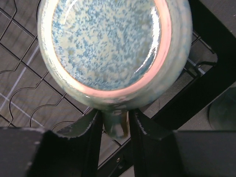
The photo places the speckled mug near (111, 48) at a depth of 81 mm.
